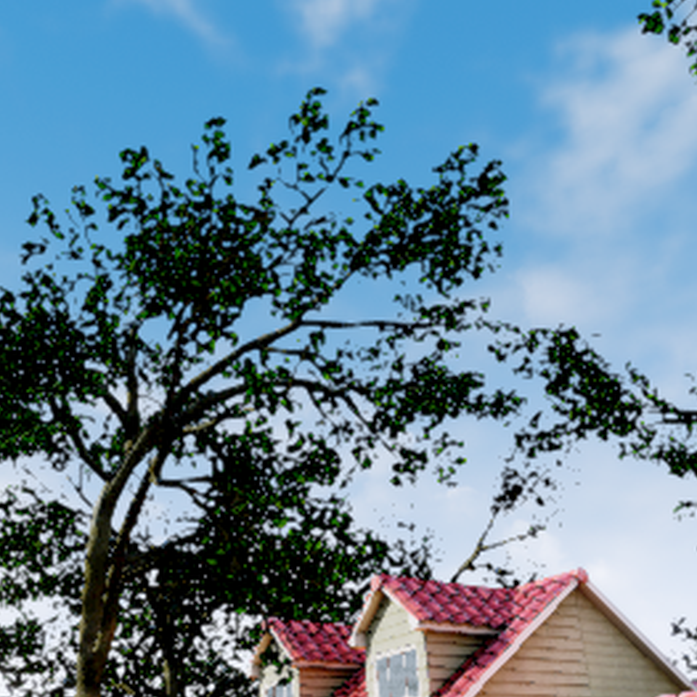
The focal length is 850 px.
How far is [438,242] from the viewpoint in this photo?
3489cm

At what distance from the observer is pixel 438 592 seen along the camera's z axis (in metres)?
18.1

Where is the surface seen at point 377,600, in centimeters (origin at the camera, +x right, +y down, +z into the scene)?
(57, 562, 1810)

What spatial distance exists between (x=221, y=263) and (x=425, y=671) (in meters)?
10.9

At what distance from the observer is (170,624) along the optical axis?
3629 cm

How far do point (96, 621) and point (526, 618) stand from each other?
55.4ft

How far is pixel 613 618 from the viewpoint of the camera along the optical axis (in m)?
19.2

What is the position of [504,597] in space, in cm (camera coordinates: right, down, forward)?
(351, 585, 1920)

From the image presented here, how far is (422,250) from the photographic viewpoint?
117ft

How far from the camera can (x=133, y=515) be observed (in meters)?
26.9

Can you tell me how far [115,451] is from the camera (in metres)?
40.7

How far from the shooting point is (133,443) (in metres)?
33.4

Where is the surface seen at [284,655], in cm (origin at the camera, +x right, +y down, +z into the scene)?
(-157, 740, 1933)

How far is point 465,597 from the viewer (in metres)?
18.6
